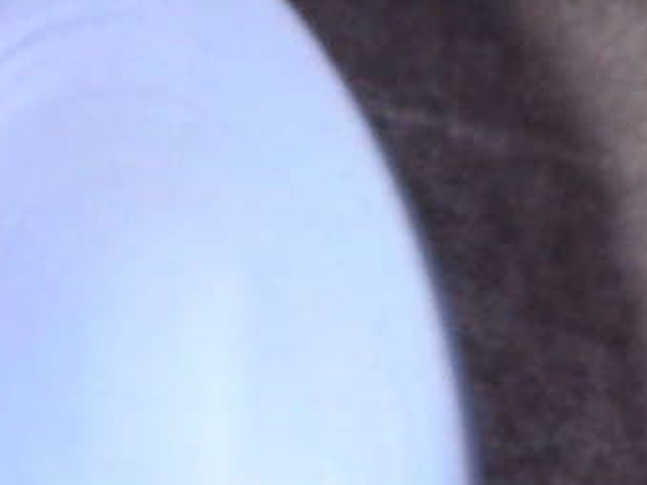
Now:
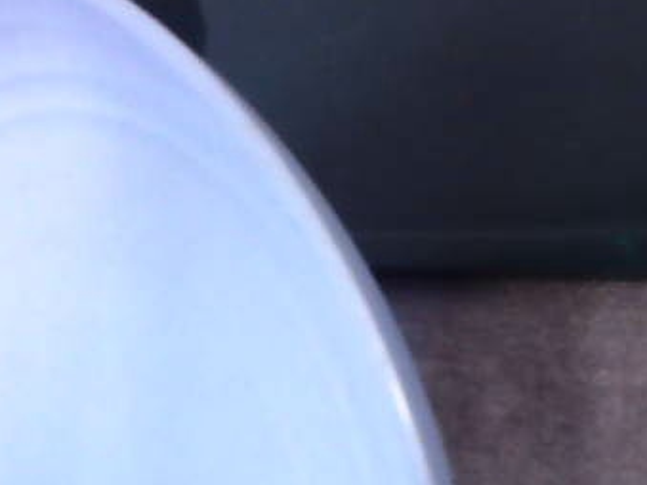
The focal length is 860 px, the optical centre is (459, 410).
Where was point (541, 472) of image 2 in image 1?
out of view
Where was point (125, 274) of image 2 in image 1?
out of view
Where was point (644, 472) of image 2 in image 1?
out of view
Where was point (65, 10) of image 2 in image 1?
out of view
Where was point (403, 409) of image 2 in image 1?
moved
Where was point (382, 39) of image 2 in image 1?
out of view
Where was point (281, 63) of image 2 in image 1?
out of view
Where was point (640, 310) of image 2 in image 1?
out of view
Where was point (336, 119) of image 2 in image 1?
out of view
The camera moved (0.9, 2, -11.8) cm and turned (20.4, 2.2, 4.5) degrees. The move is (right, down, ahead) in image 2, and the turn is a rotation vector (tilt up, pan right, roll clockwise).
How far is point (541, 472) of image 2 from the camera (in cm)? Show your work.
Same point in image 1: out of view, so can't triangulate
Depth by eye ≈ 22.7 cm
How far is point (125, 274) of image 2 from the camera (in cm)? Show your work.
Same point in image 1: out of view, so can't triangulate
Depth by eye ≈ 15.3 cm
